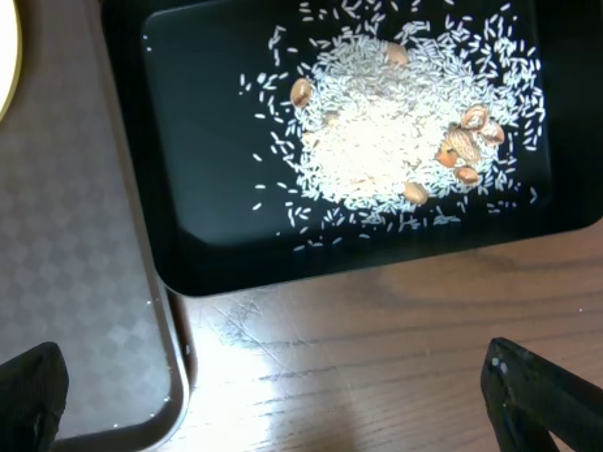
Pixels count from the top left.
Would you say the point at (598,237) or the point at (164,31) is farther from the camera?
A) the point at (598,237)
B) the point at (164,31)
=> A
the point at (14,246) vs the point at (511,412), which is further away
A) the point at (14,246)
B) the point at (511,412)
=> A
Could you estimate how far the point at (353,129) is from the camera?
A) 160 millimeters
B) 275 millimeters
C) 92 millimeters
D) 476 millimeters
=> B
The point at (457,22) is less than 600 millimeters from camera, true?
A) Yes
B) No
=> A
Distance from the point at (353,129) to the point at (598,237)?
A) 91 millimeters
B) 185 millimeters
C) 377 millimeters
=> B
